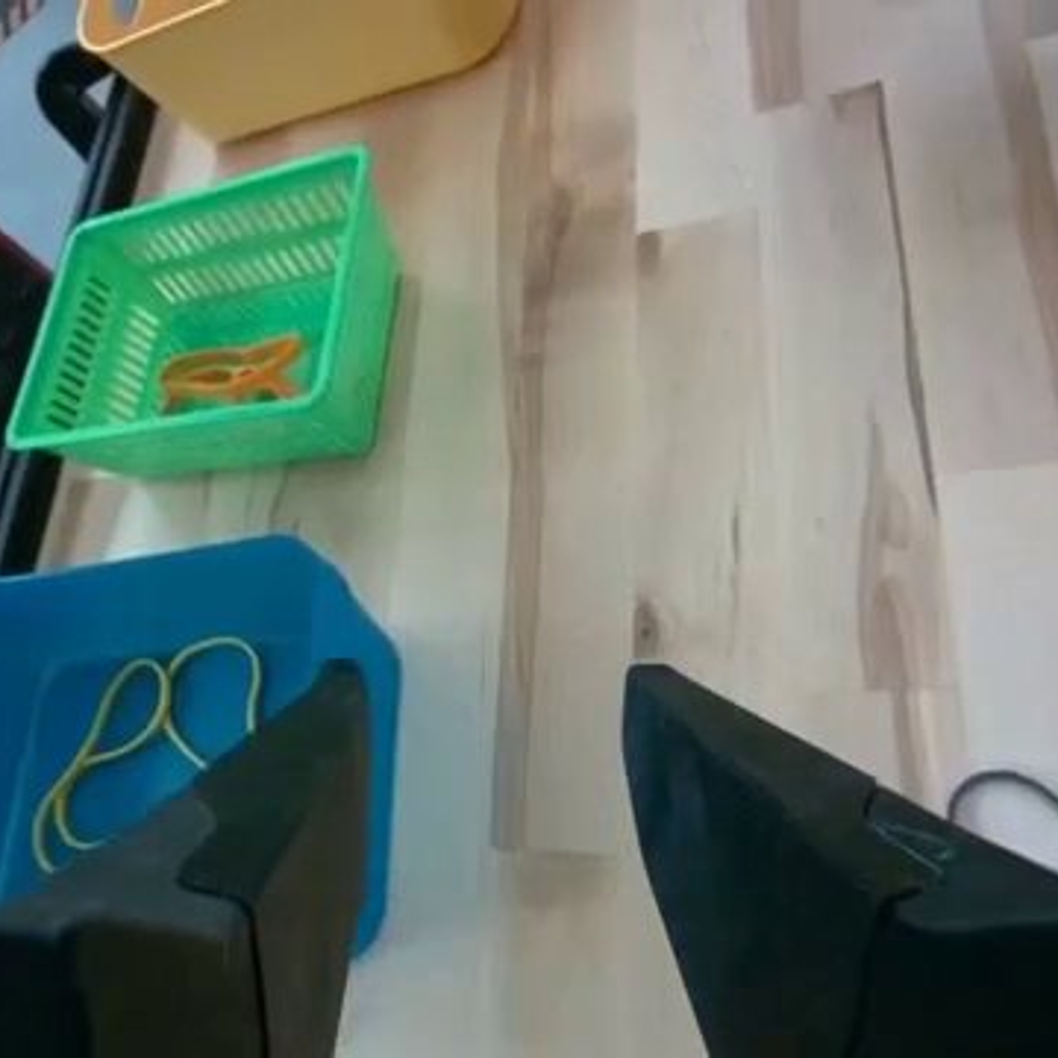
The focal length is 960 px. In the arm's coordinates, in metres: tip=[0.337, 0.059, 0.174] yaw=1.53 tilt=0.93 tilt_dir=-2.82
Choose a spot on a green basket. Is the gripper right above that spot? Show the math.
Green basket: at (224, 324)
Spot straight below the gripper: (748, 899)
Gap right in the image ≈ -0.186 m
Gap up in the image ≈ 0.256 m
Image right, in the arm's axes = (cos(yaw), sin(yaw)) = (cos(1.53), sin(1.53)) = (0.041, 0.999)
Image up, in the arm's axes = (-sin(yaw), cos(yaw)) = (-0.999, 0.041)
Move = gap right · image right + gap up · image up = -0.186 · (0.041, 0.999) + 0.256 · (-0.999, 0.041) = (-0.263, -0.175) m
Goal = tip + move = (0.337, 0.059) + (-0.263, -0.175) = (0.074, -0.116) m
Distance to move = √((-0.263)² + (-0.175)²) = 0.316 m
Lined up (within 0.02 m)? 0.316 ≥ 0.02, so no
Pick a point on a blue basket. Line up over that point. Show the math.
Blue basket: at (116, 733)
Spot straight below the gripper: (748, 899)
Gap right in the image ≈ -0.223 m
Gap up in the image ≈ 0.073 m
Image right, in the arm's axes = (cos(yaw), sin(yaw)) = (cos(1.53), sin(1.53)) = (0.041, 0.999)
Image up, in the arm's axes = (-sin(yaw), cos(yaw)) = (-0.999, 0.041)
Move = gap right · image right + gap up · image up = -0.223 · (0.041, 0.999) + 0.073 · (-0.999, 0.041) = (-0.082, -0.220) m
Goal = tip + move = (0.337, 0.059) + (-0.082, -0.220) = (0.255, -0.161) m
Distance to move = √((-0.082)² + (-0.220)²) = 0.235 m
Already lined up (within 0.02 m)? 0.235 ≥ 0.02, so no
